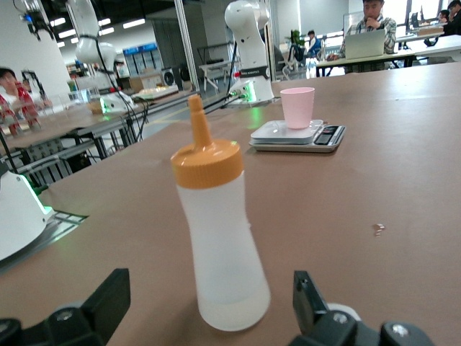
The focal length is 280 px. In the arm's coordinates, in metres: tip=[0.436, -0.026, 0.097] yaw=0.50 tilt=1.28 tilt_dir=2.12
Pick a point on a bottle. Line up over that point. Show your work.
Bottle: at (231, 282)
Spot straight below the gripper: below the image
Offset right in the image ≈ 0.001 m
Offset up in the image ≈ 0.044 m
Image right, in the arm's axes = (cos(yaw), sin(yaw)) = (cos(0.50), sin(0.50)) = (0.878, 0.479)
Image up, in the arm's axes = (-sin(yaw), cos(yaw)) = (-0.479, 0.878)
Move = offset right × image right + offset up × image up = 0.001 × (0.878, 0.479) + 0.044 × (-0.479, 0.878) = (-0.020, 0.039) m
Goal = tip + move = (0.436, -0.026) + (-0.020, 0.039) = (0.416, 0.013) m
Distance to move = √((-0.020)² + 0.039²) = 0.044 m
Lined up to begin with (within 0.02 m)? 0.044 ≥ 0.02, so no
